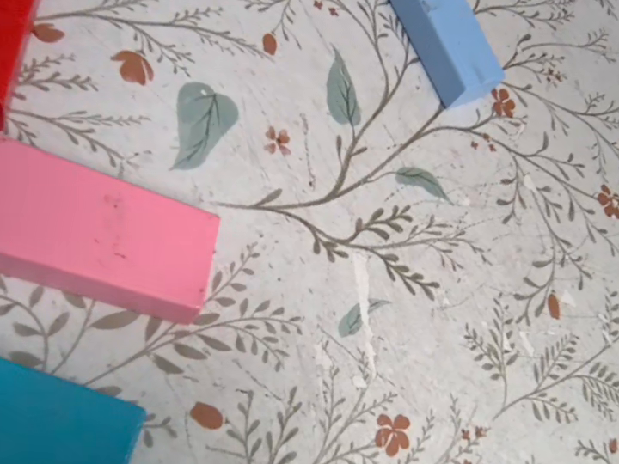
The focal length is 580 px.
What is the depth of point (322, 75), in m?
0.221
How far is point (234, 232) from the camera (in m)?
0.184
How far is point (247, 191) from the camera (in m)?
0.190
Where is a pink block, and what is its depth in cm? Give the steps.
Pixel: (51, 224)
Edges: (67, 291), (106, 175)
Span in the image = √((106 - 67)² + (291 - 175)²) = 122 px
Real span ≈ 3.0 cm
Depth = focal length × real span / span in the image = 580 × 3.0 / 122 = 14.3 cm
